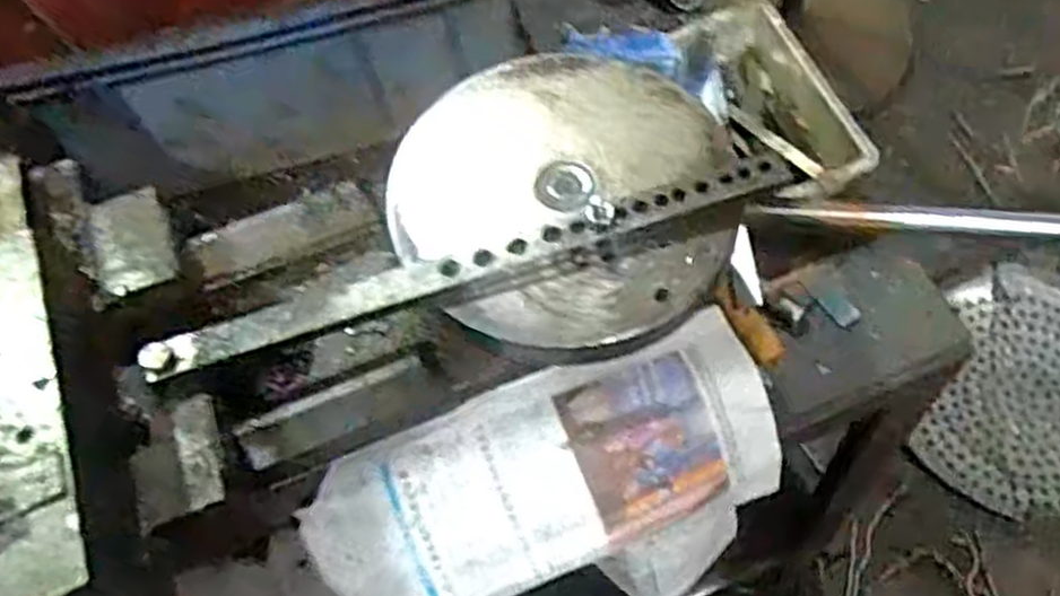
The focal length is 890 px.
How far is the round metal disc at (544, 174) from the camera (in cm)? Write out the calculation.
Edges: (385, 213), (741, 213)
True size ≈ 19.4 cm
Size in pixels = 741 − 385 = 356 px
Depth = focal length × true size ÷ size in pixels = 890 × 19.4 ÷ 356 = 48.5 cm
